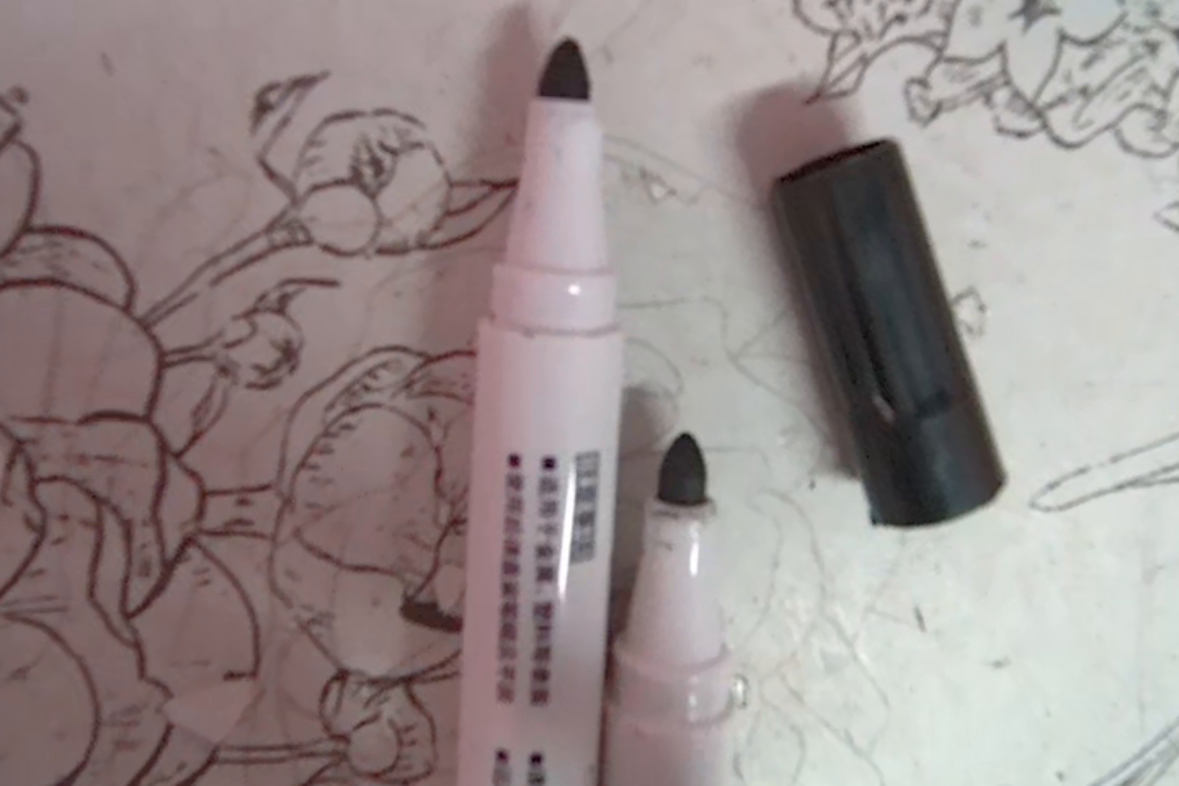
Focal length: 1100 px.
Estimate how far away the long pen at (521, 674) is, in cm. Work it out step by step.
Real size ≈ 1.3 cm
Edge pixels: (460, 674), (606, 675)
Apparent size = √((606 − 460)² + (675 − 674)²) = 146 px
Depth = focal length × real size / apparent size = 1100 × 1.3 / 146 = 9.8 cm
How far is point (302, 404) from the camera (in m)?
0.106
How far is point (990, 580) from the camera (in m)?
0.123
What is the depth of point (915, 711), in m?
0.123
